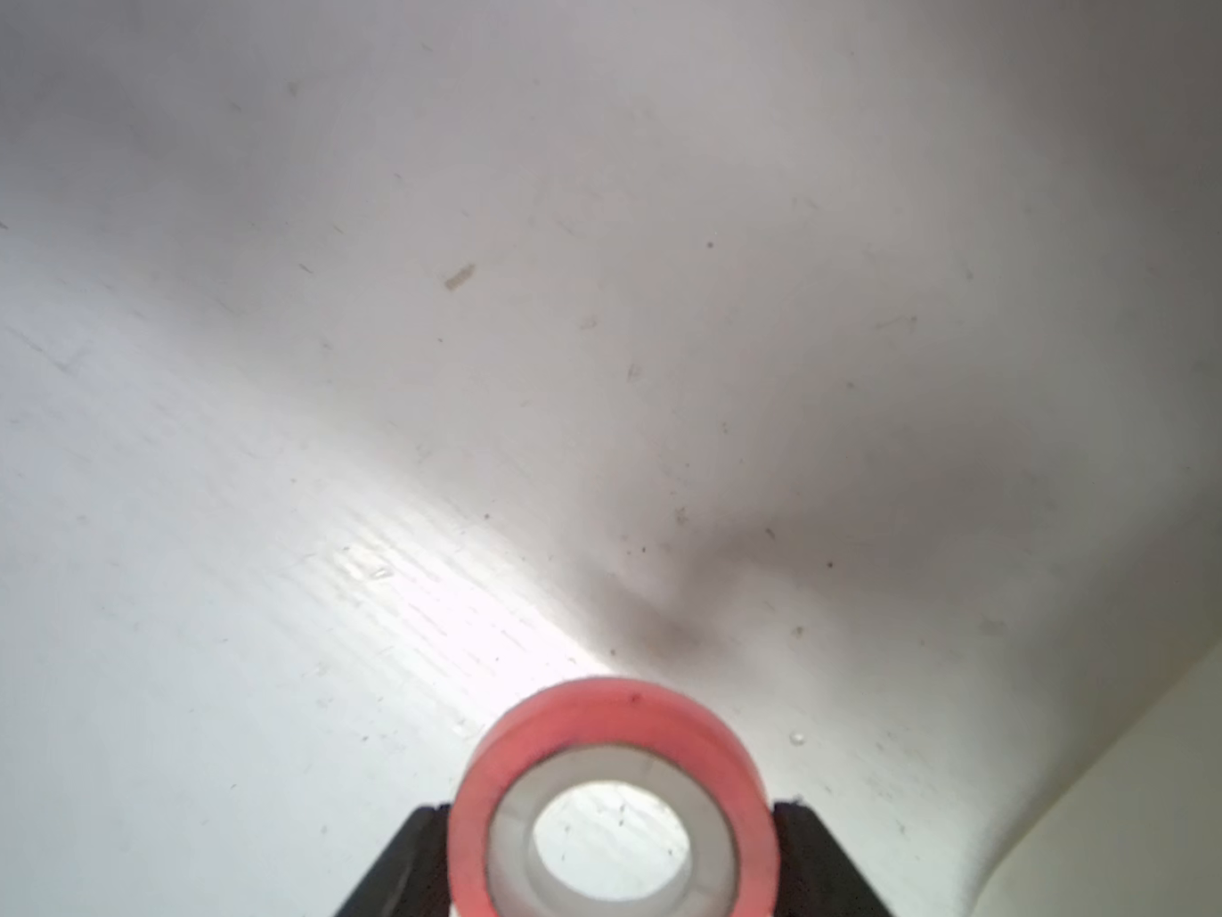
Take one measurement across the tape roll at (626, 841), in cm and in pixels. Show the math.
Real size ≈ 4.6 cm
Edges: (448, 841), (776, 841)
Size in the image = 776 - 448 = 328 px
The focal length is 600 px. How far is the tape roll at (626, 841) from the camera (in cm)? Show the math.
Depth = focal length · real size / size in the image = 600 · 4.6 / 328 = 8.4 cm
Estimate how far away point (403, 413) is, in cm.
13.4
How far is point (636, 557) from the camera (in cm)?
13.6
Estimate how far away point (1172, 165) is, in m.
0.113
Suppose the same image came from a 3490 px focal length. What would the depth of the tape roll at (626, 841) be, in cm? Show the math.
Depth = focal length · real size / size in the image = 3490 · 4.6 / 328 = 48.9 cm
